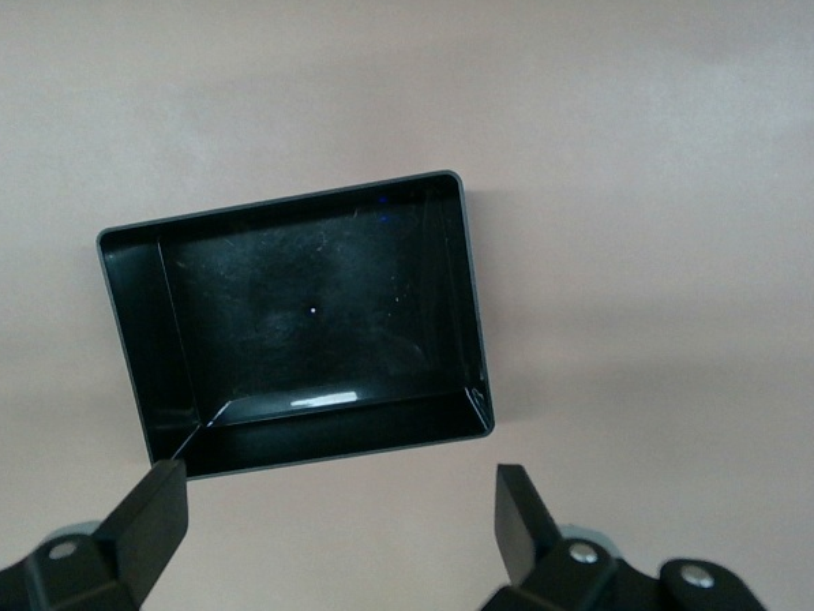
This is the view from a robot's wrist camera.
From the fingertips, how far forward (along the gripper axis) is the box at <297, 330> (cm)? 39.8 cm.
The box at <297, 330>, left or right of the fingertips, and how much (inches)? 2.9 in to the left.
